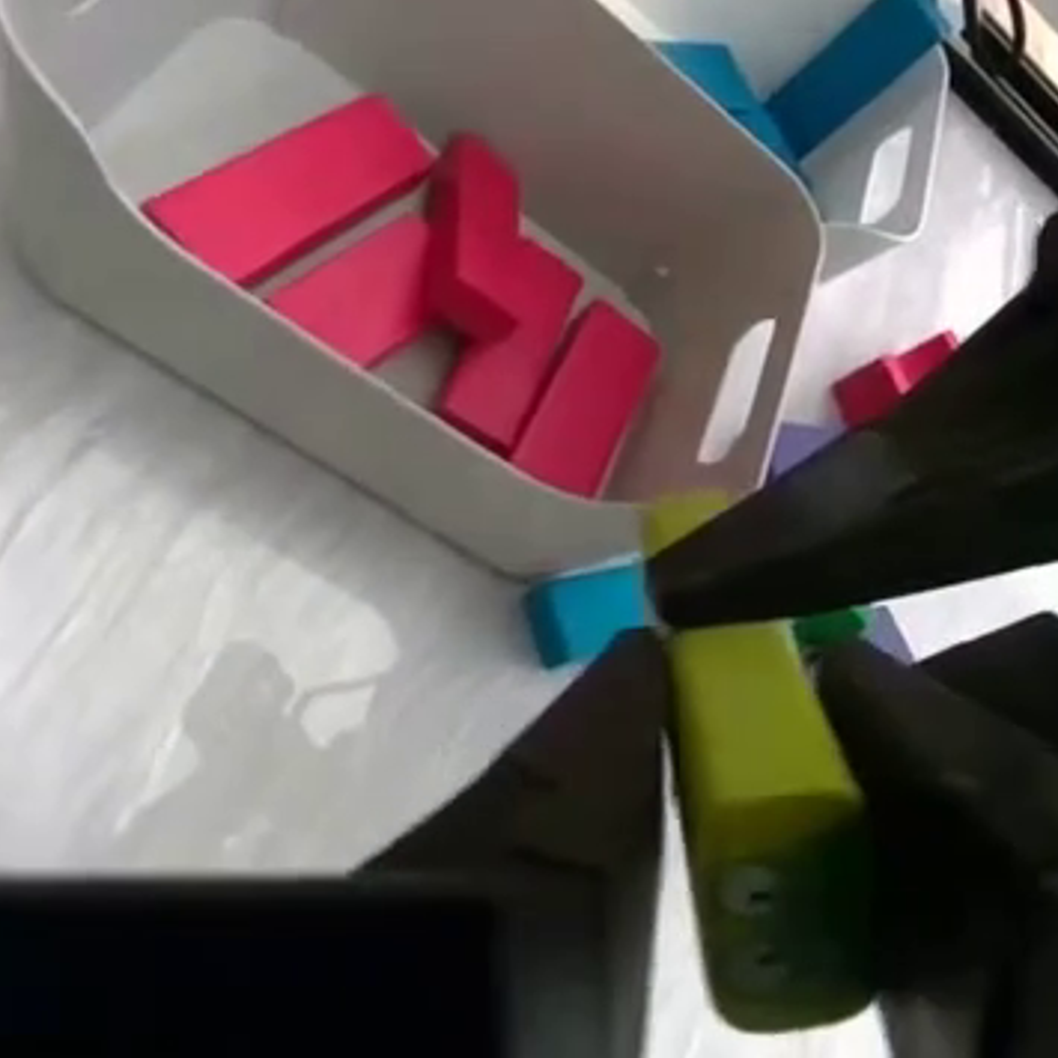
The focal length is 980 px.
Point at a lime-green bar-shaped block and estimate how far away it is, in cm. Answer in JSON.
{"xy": [755, 806], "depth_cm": 7.6}
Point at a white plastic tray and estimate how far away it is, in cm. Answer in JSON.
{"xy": [767, 239], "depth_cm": 31.6}
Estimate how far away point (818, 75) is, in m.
0.412
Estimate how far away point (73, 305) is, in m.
0.239
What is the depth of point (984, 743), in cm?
7.8
